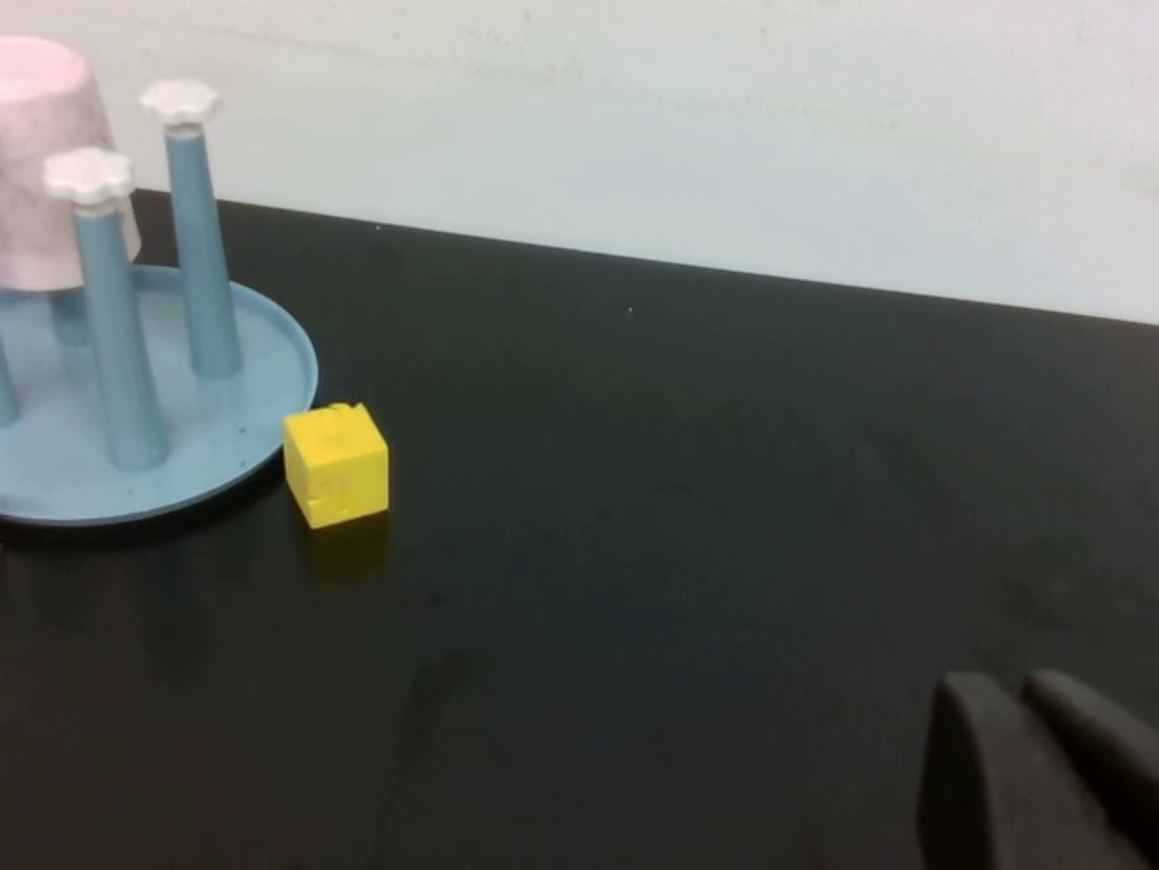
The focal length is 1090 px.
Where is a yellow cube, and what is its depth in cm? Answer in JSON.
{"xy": [335, 448], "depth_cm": 33.8}
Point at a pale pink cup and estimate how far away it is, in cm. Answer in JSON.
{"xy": [49, 98], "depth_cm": 31.1}
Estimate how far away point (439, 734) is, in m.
0.290
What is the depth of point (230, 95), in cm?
46.6
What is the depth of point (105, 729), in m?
0.280
